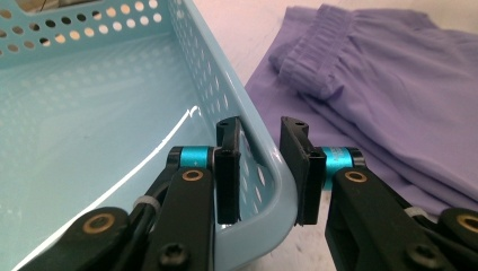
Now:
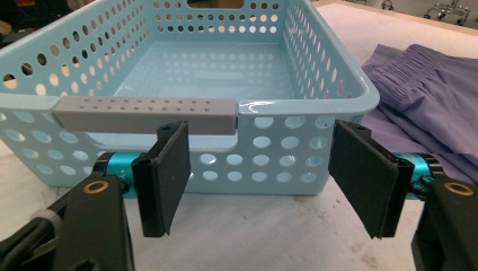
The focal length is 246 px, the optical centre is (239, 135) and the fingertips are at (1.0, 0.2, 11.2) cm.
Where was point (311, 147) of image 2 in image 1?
[234, 240]
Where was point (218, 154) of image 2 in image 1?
out of view
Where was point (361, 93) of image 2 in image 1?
[273, 190]
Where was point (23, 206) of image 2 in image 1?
out of view
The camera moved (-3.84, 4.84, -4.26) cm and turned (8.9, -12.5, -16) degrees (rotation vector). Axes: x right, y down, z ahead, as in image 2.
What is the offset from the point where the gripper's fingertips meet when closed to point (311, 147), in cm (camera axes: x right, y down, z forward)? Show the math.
Same point in image 1: (234, 240)
Lens distortion: small
Corrected for the turn = (234, 240) rotated by (-8.9, 12.5, 16) degrees = (252, 291)
Shift in y = 291 - 147 = 144 px
Pixels from centre = 291 - 135 = 156 px
Depth = (focal length * move down - pixels from centre * move ahead) / shift = (246 * 4.84 - 156 * (-4.26)) / 144 = (1190.64 - (-664.56)) / 144 = 1855.2 / 144 = 12.9 cm
Right of the camera = (x - centre x) * depth / focal length = (311 - 239) * 12.9 / 246 = 3.8 cm
Down from the camera = (y - centre y) * depth / focal length = (147 - 135) * 12.9 / 246 = 0.6 cm
Offset = (right, down, depth) - fingertips = (3.8, 0.6, 12.9) - (1.0, 0.2, 11.2) = (2.8, 0.4, 1.7) cm
Between the fingers? no
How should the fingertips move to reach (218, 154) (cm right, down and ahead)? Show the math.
Same point in image 1: out of view, so can't triangulate
Estimated depth ~ 13.4 cm
Right of the camera = (x - centre x) * depth / focal length = (218 - 239) * 13.4 / 246 = -1.1 cm
Down from the camera = (y - centre y) * depth / focal length = (154 - 135) * 13.4 / 246 = 1.0 cm
Offset = (right, down, depth) - fingertips = (-1.1, 1.0, 13.4) - (1.0, 0.2, 11.2) = (-2.1, 0.8, 2.2) cm
Between the fingers? no
